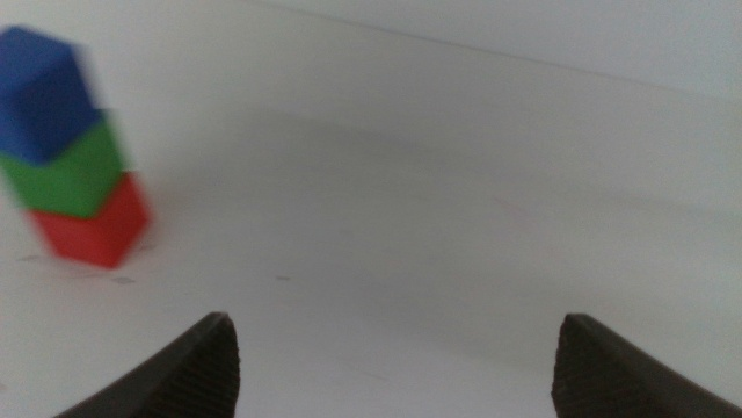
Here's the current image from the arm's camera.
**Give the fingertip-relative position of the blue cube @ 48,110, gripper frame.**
left 18.8 cm / up 2.3 cm / forward 19.4 cm

